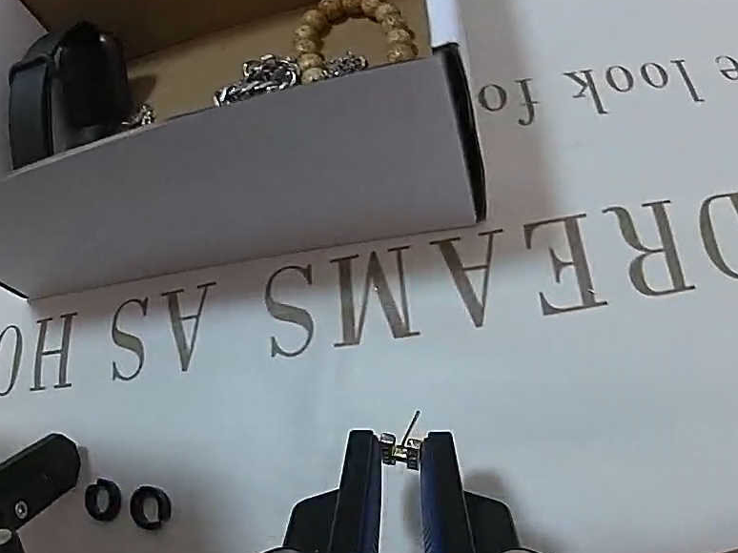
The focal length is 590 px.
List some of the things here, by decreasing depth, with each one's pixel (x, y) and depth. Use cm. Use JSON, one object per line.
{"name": "black watch", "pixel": [71, 89], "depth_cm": 18.8}
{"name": "black ring", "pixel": [102, 497], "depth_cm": 16.3}

